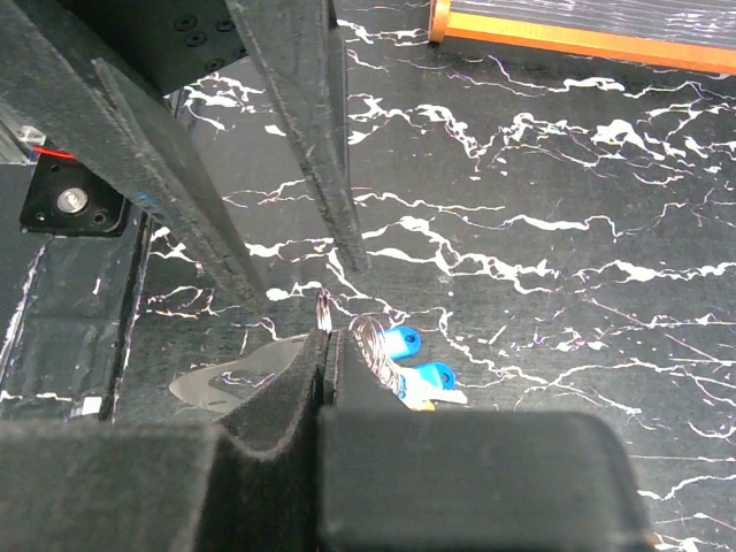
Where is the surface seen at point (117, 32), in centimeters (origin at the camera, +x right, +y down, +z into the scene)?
(-6.2, -6.1, 12.2)

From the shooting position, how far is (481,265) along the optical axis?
0.352m

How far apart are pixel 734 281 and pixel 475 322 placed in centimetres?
19.5

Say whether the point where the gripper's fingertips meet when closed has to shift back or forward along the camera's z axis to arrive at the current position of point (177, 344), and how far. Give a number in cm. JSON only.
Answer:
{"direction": "forward", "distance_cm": 16.5}

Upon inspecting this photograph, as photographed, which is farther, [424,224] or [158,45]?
[424,224]

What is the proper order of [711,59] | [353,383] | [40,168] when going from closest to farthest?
[353,383] < [40,168] < [711,59]

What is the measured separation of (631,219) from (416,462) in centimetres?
40.0

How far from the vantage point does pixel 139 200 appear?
0.374 ft

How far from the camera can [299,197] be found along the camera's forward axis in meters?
0.364

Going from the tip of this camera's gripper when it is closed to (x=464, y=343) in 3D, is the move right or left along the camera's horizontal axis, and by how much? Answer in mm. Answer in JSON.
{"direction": "right", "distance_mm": 74}

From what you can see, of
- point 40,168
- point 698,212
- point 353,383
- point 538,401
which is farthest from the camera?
point 698,212

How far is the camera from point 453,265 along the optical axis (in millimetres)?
350

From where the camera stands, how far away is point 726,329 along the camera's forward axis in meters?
0.345

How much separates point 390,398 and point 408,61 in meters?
0.395

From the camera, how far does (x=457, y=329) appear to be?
331 mm

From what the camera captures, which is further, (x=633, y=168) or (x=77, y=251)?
(x=633, y=168)

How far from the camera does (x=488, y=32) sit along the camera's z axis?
414 millimetres

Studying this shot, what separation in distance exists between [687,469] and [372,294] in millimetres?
222

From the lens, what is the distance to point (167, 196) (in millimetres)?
115

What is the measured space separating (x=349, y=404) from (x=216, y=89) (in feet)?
1.239

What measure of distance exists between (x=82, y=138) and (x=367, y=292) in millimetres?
245

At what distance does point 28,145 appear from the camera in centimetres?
36.5

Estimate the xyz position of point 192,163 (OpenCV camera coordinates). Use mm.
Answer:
(-47, -30, 133)

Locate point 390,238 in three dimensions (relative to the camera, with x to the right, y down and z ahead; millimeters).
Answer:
(16, -26, 356)

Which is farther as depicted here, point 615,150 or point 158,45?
point 615,150

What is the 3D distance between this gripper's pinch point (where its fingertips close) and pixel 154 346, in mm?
206

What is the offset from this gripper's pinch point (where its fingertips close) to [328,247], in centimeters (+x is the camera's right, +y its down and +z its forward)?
(-1.6, -3.9, 20.0)
